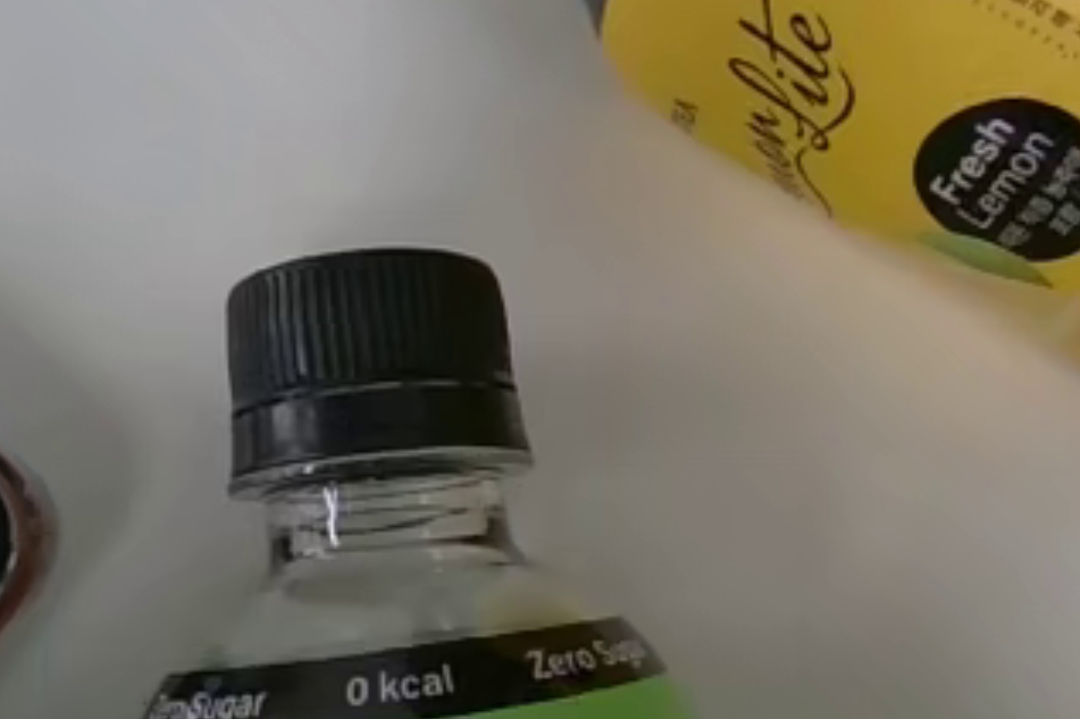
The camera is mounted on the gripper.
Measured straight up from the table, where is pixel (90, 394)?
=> 0.0cm
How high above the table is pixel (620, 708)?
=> 5.4cm
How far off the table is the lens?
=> 17.8cm
